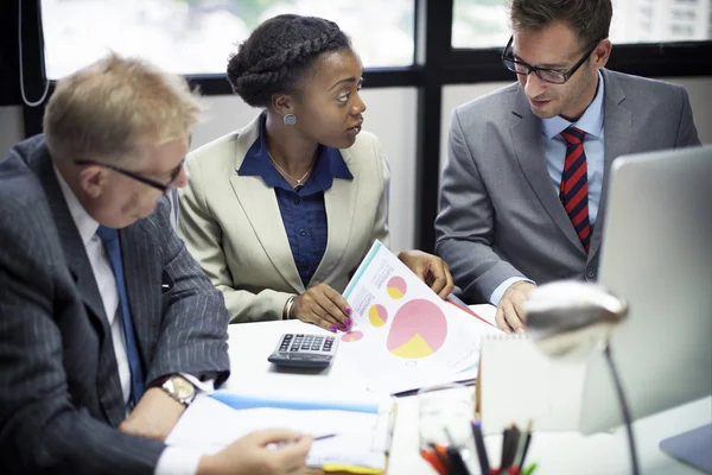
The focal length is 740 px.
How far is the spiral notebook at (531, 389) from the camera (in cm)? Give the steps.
Opposite edges: (476, 383), (584, 383)
Actual size parallel to the image plane ≈ 17.2 cm
Size in the image = 584 − 476 = 108 px
Distance = focal length × actual size ÷ size in the image = 740 × 17.2 ÷ 108 = 117.9 cm
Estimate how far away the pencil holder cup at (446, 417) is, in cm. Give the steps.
Opposite edges: (459, 384), (459, 448)
Actual size parallel to the image plane ≈ 9.9 cm
Size in the image = 448 − 384 = 64 px
Distance = focal length × actual size ÷ size in the image = 740 × 9.9 ÷ 64 = 114.5 cm
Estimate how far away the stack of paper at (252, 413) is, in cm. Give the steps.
Opposite edges: (177, 423), (389, 441)
Actual size parallel to the image plane ≈ 34.5 cm
Size in the image = √((389 − 177)² + (441 − 423)²) = 213 px
Distance = focal length × actual size ÷ size in the image = 740 × 34.5 ÷ 213 = 119.9 cm
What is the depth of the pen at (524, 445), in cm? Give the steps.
Opposite edges: (530, 421), (518, 474)
Actual size parallel to the image plane ≈ 7.1 cm
Size in the image = √((530 − 518)² + (474 − 421)²) = 54 px
Distance = focal length × actual size ÷ size in the image = 740 × 7.1 ÷ 54 = 97.3 cm
